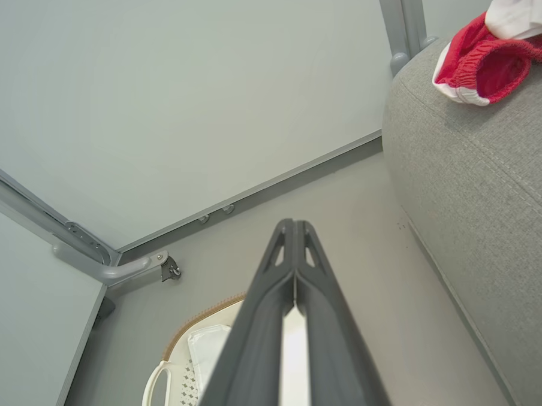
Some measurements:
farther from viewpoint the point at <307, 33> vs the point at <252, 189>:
the point at <252, 189>
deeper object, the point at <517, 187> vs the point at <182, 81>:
the point at <182, 81>
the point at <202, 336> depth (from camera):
50.3 centimeters
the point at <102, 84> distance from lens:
62.2 centimeters
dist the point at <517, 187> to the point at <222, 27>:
56.2 centimeters
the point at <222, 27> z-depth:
56.9 centimeters
